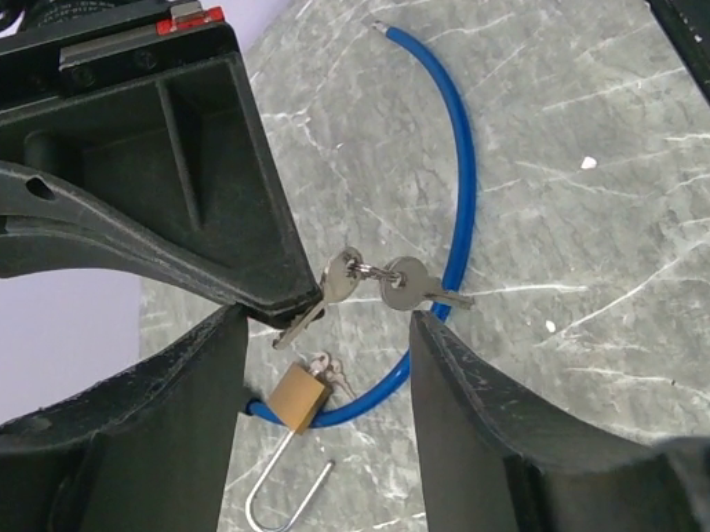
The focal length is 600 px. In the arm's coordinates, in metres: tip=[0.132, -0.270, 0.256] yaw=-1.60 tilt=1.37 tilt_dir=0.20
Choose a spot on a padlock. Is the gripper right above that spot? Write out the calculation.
Padlock: pixel (299, 396)
Where the gripper would land: (328, 321)
Gap right in the image ≈ -0.299 m
Gap up in the image ≈ 0.032 m (as if seen from straight overhead; perspective puts the point's pixel below the landing spot)
Image right, in the arm's axes = (cos(yaw), sin(yaw)) = (cos(-1.60), sin(-1.60)) = (-0.029, -1.000)
Image up, in the arm's axes = (-sin(yaw), cos(yaw)) = (1.000, -0.029)
Move = gap right · image right + gap up · image up = -0.299 · (-0.029, -1.000) + 0.032 · (1.000, -0.029) = (0.041, 0.298) m
Goal = tip + move = (0.132, -0.270) + (0.041, 0.298) = (0.173, 0.028) m
Length of the move = √(0.041² + 0.298²) = 0.301 m
Lined up (within 0.02 m)? 0.301 ≥ 0.02, so no
